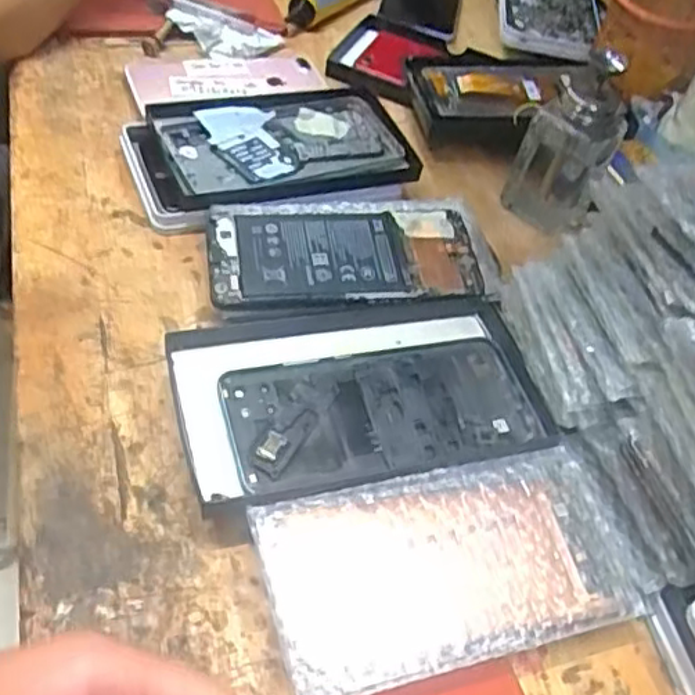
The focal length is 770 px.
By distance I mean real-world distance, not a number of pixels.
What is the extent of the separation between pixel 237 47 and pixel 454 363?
0.356 metres

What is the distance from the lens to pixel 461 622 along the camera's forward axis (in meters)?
0.337

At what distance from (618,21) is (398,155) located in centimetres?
24.2

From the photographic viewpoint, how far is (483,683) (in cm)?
34.0

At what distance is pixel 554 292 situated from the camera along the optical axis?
1.384ft

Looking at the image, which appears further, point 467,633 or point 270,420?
point 270,420

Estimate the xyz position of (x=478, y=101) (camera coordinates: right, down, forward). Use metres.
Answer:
(0.099, -0.187, 0.589)

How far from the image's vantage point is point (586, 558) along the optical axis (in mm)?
369

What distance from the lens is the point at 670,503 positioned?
0.359 metres

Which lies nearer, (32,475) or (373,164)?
(32,475)

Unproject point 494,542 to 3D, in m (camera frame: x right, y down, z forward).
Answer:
(0.069, 0.091, 0.364)

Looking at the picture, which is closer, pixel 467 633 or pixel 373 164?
pixel 467 633

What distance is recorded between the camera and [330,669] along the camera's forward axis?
31.7 cm

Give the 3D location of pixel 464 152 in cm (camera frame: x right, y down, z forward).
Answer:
(8.7, -14.6, 58.1)

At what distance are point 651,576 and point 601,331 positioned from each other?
0.121m

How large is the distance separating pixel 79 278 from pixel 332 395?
0.171m

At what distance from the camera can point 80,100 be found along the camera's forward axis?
1.864 feet

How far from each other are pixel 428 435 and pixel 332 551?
8.7cm

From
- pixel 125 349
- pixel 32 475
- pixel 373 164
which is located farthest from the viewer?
pixel 373 164

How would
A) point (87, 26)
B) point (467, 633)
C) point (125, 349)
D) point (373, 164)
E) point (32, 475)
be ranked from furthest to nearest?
point (87, 26)
point (373, 164)
point (125, 349)
point (32, 475)
point (467, 633)

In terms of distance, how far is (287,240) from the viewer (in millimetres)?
463

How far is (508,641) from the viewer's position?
339 millimetres

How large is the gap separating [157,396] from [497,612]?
0.204 metres
